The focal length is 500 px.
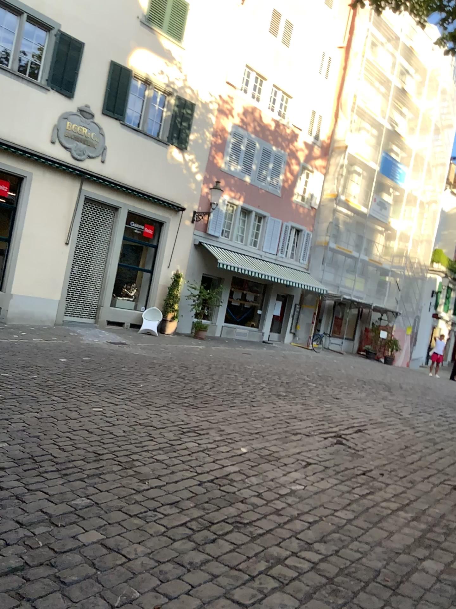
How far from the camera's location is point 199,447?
4.60 m

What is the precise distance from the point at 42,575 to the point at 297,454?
2.84 meters

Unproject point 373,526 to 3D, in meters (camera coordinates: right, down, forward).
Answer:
(0.92, 1.44, 3.20)

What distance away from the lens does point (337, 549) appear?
282 centimetres

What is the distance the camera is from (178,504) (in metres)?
3.26

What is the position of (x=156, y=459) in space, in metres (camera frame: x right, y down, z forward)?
(-0.58, 1.32, 4.12)

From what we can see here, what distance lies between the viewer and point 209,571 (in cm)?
247

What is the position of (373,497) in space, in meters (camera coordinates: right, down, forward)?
(1.07, 1.46, 3.71)

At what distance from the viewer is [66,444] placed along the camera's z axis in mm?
4219

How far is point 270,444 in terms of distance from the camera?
4.94 m

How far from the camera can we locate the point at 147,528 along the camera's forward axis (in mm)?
2865

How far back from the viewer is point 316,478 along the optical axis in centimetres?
405

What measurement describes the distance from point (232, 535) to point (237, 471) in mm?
1189

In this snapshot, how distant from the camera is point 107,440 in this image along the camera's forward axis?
4492 millimetres
